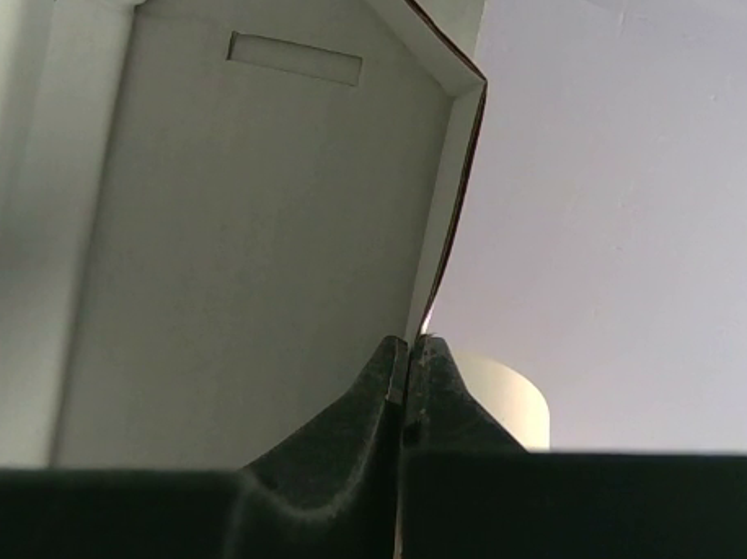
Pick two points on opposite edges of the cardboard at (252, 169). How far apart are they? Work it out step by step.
Real size ≈ 8.5 cm
Endpoints: (33, 127), (459, 209)
Size in pixels = sqrt((459 - 33)^2 + (209 - 127)^2) = 434 px
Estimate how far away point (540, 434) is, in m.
0.56
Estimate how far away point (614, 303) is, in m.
0.67
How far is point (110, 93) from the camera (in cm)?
15.5
